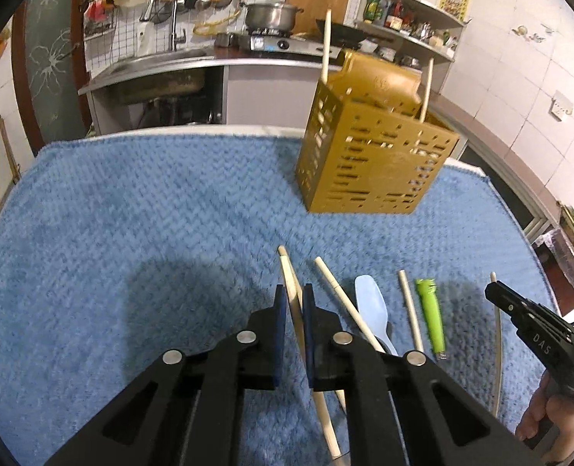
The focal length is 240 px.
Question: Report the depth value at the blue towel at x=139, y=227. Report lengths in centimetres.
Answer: The depth is 21.1 centimetres.

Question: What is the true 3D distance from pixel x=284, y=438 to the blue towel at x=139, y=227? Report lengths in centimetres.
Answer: Somewhere around 23.0 centimetres.

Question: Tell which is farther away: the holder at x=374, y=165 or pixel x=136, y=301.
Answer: The holder at x=374, y=165 is further.

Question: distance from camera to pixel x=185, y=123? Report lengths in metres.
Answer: It's 1.173 metres away.

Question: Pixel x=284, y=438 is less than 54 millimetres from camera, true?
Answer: no

